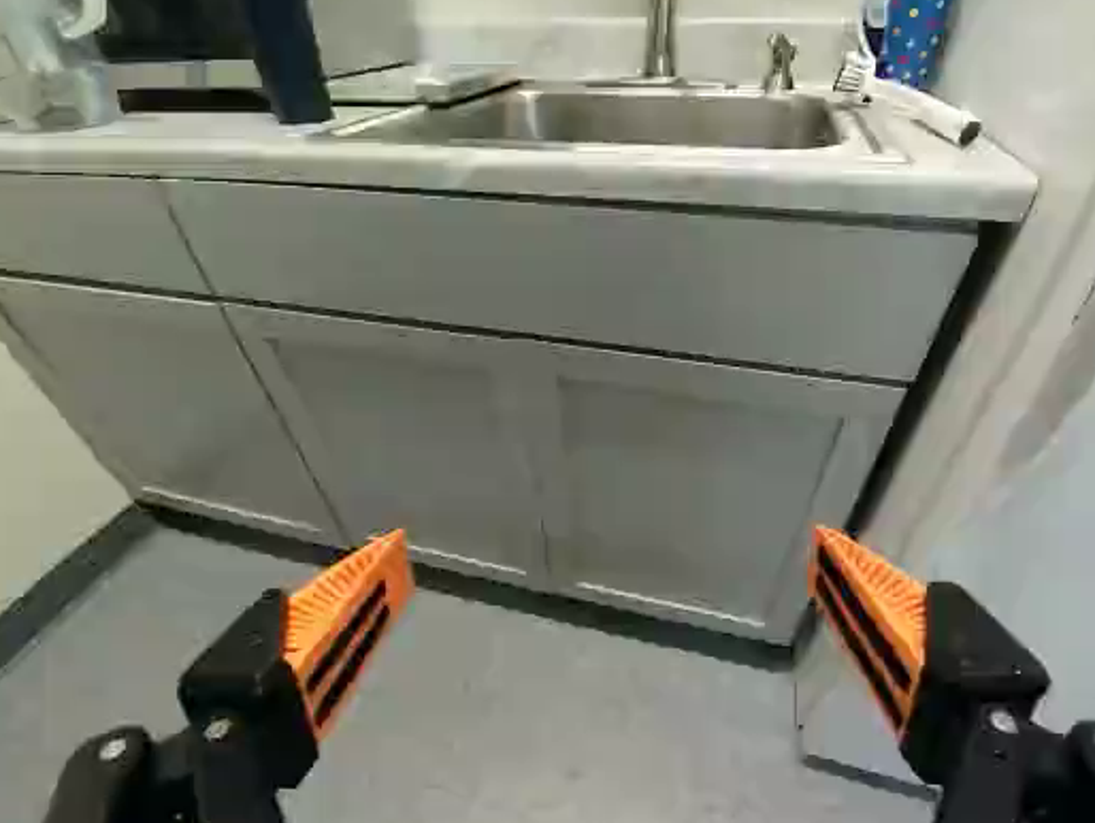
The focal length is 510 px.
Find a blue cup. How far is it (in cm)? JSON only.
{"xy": [917, 33], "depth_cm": 68.6}
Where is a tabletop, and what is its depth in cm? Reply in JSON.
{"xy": [608, 173], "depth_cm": 47.8}
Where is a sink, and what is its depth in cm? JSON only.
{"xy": [674, 116], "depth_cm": 83.6}
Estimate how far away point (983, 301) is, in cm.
47.4
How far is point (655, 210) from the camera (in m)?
0.49
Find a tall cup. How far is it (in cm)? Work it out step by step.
Position in the image: (280, 37)
Endpoints: (254, 45), (313, 28)
Apparent size = sqrt((313 - 254)^2 + (45 - 28)^2) = 61 px
Actual size ≈ 7.0 cm
Distance = focal length * actual size / apparent size = 510 * 7.0 / 61 = 58.5 cm
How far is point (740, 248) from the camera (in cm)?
49.2
